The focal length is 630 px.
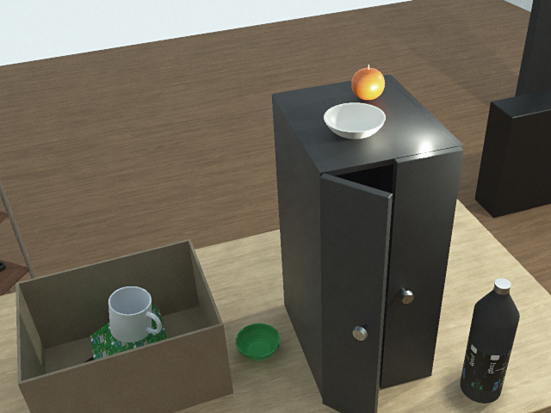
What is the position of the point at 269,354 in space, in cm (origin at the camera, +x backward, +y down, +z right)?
(-145.5, 33.8, -1.5)

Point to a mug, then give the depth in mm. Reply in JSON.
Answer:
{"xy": [132, 323], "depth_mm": 1345}

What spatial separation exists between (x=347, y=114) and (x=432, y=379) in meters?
0.650

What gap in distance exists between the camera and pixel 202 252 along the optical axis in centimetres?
182.1

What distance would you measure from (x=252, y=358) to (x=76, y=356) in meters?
0.431

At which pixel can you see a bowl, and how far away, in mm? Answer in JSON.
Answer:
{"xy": [257, 342], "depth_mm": 1532}

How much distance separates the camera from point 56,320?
151.5 centimetres

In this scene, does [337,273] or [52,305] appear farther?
[52,305]

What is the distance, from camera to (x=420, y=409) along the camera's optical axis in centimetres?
135.8

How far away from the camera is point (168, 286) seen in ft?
5.157

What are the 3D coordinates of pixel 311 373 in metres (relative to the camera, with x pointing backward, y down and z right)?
(-1.452, 0.383, 0.082)

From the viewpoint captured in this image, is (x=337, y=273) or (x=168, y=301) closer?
(x=337, y=273)

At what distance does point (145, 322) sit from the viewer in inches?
53.81

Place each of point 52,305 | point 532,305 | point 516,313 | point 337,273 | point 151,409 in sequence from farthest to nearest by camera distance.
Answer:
1. point 532,305
2. point 52,305
3. point 151,409
4. point 516,313
5. point 337,273

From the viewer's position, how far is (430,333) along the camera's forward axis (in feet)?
4.388

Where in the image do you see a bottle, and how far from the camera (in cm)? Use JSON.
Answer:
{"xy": [490, 344], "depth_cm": 125.7}

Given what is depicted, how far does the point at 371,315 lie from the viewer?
114.0 centimetres

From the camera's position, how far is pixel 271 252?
5.923 feet

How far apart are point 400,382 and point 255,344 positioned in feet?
1.158

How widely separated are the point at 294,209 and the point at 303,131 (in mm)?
193
